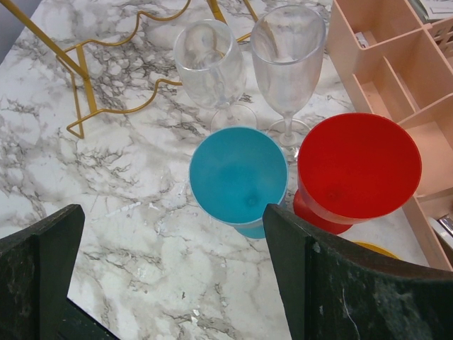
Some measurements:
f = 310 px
Would pushing the blue cup seen at x=238, y=166 toward the gripper mean moving it leftward in the camera's view? yes
If you traced a finger across the picture starting from its left side, would it hit the red cup seen at x=359, y=157 after the blue cup seen at x=238, y=166? yes
